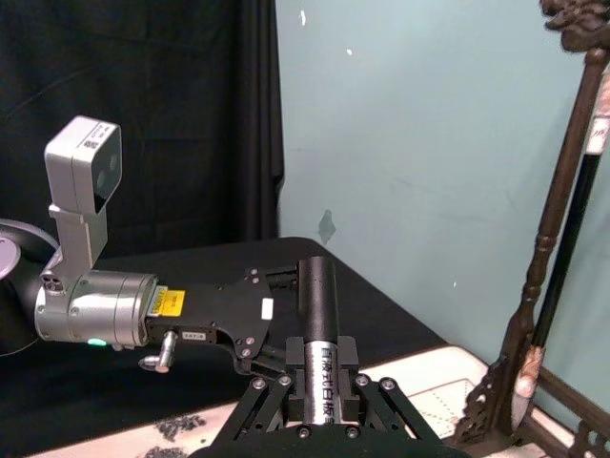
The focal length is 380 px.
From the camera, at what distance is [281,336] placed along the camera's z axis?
18.23 inches

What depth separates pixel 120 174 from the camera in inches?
9.37

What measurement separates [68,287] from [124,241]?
1.700 feet

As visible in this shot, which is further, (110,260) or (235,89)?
(235,89)

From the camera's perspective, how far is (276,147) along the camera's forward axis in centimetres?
83.4

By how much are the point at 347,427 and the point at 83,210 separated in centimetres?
18.5

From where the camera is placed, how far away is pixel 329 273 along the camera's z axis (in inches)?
7.03

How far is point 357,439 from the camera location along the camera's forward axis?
0.11 metres

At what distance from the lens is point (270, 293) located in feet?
1.00

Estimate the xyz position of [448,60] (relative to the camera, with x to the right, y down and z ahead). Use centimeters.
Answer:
(17.4, -20.7, 45.3)

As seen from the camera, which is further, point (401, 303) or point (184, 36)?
point (184, 36)

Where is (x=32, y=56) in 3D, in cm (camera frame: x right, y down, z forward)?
(-44.1, -28.0, 59.9)

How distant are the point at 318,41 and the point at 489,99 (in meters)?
0.38

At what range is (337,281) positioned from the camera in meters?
0.61

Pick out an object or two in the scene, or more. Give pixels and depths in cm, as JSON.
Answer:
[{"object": "barrel", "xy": [318, 305], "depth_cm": 16.6}]

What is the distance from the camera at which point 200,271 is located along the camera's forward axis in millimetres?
600

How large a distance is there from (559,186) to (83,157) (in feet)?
1.00
